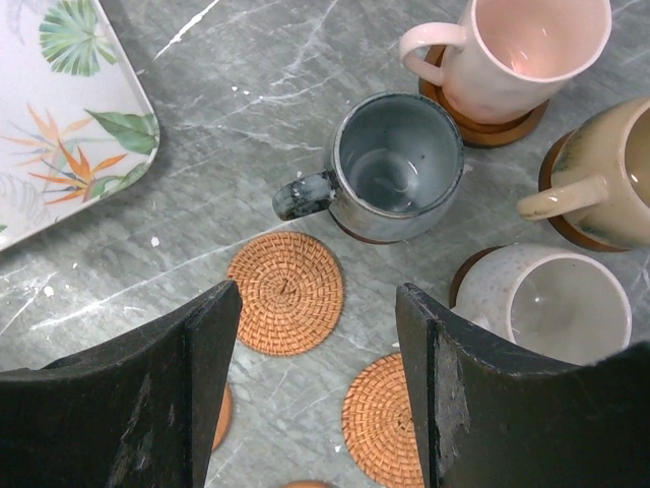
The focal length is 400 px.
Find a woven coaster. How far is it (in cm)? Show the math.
Position in the image: (287, 277)
Opposite edges: (278, 233), (297, 352)
Span in the image = √((297 - 278)² + (352 - 233)²) = 121 px
Real span ≈ 9.7 cm
Depth = focal length · real span / span in the image = 400 · 9.7 / 121 = 32.1 cm
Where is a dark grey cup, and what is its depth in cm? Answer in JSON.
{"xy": [387, 185], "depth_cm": 32.3}
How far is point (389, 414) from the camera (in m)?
0.314
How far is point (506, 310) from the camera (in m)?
0.234
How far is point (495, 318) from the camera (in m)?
0.241
